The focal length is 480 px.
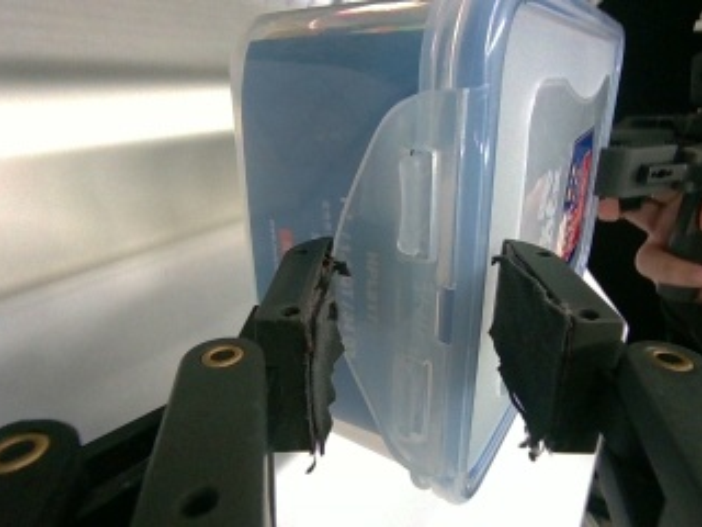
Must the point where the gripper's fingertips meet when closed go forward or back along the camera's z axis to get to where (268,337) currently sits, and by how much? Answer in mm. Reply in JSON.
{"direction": "back", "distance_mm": 36}

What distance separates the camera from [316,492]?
18.7cm

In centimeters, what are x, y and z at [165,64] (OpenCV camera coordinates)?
(-9.3, -10.0, 24.3)

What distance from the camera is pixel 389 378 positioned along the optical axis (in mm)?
121

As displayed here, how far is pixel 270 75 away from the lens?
115mm

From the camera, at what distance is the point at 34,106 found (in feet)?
0.609

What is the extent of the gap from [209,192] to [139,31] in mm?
99

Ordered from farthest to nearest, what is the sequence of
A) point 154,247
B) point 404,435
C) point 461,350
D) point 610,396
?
point 154,247
point 404,435
point 461,350
point 610,396

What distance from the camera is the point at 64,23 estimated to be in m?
0.217

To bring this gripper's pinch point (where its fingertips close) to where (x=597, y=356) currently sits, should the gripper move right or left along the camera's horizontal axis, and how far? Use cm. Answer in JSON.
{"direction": "right", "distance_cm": 2.4}

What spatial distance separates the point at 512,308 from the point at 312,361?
4.2 cm

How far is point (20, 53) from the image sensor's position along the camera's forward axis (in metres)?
0.194

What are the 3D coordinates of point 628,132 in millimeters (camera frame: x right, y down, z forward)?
(157, -74, 261)

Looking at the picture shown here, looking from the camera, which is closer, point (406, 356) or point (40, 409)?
point (406, 356)

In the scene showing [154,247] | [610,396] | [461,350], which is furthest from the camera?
[154,247]

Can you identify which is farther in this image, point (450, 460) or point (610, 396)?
point (450, 460)

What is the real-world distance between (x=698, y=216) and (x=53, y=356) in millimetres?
304

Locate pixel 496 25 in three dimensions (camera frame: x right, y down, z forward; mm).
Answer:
(27, -43, 85)

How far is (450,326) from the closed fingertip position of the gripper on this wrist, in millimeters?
16

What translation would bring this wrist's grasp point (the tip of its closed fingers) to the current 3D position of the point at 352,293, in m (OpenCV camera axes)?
(-0.015, 0.000, 0.006)

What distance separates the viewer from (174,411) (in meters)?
0.059

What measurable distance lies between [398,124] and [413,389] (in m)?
0.062

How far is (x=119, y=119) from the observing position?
0.207 meters

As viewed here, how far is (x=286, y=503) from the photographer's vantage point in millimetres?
177

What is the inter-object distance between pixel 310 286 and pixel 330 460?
135 millimetres

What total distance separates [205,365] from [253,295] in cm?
15.3
